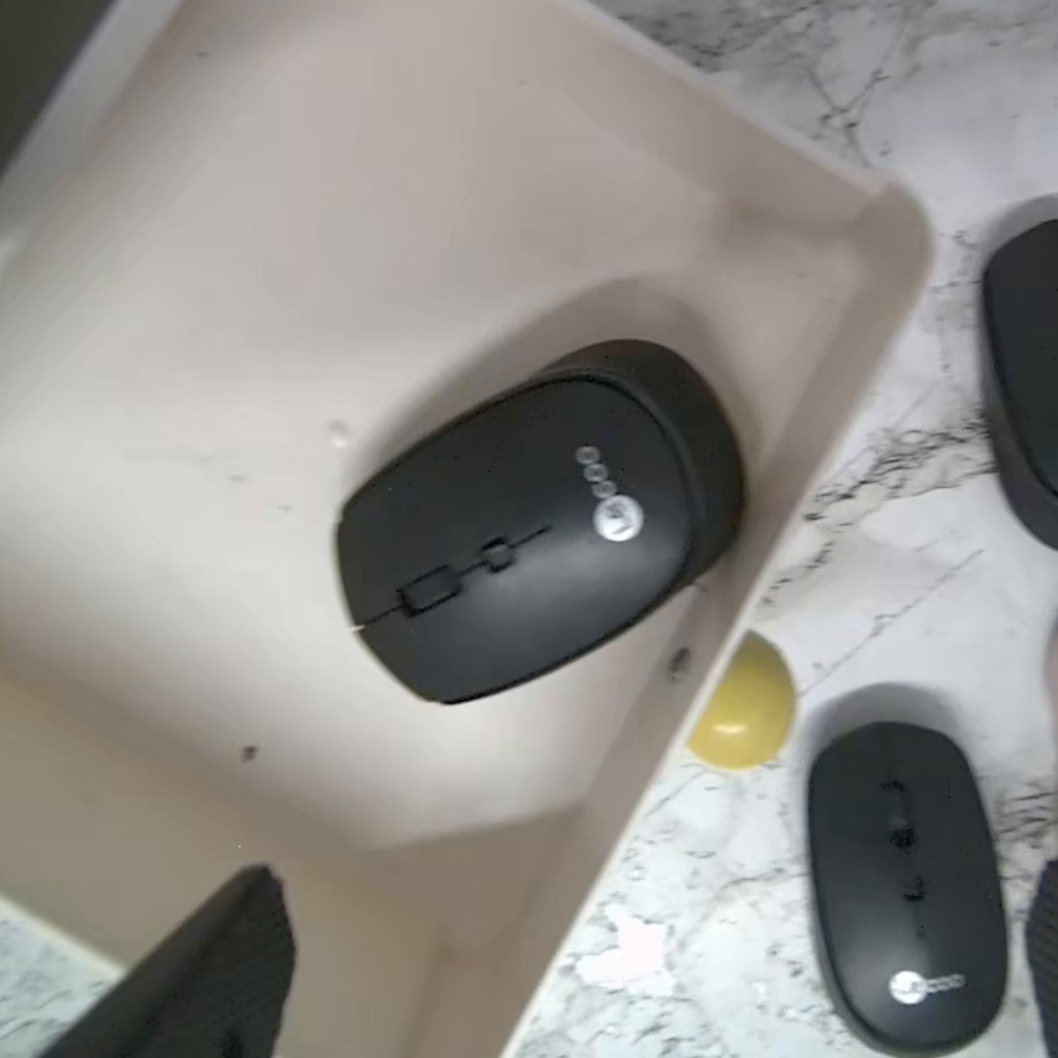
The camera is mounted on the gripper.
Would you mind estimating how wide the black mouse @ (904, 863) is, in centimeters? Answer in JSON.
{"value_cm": 5.6}

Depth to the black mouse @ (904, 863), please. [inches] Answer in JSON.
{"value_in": 9.9}

